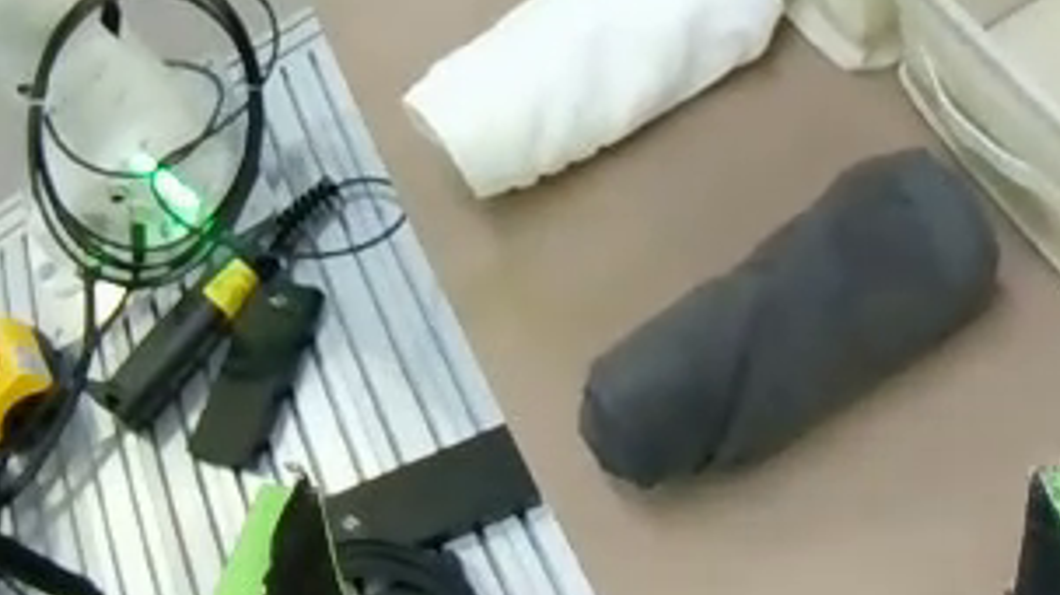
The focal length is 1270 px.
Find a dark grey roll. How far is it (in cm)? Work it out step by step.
Pixel: (886, 260)
Endpoints: (608, 471), (975, 195)
Span in the image = sqrt((975 - 608)^2 + (471 - 195)^2) = 459 px
Actual span ≈ 21.3 cm
Distance = focal length * actual span / span in the image = 1270 * 21.3 / 459 = 58.9 cm
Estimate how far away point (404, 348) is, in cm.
88.9
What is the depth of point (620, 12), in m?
0.71
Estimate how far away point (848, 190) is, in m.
0.60
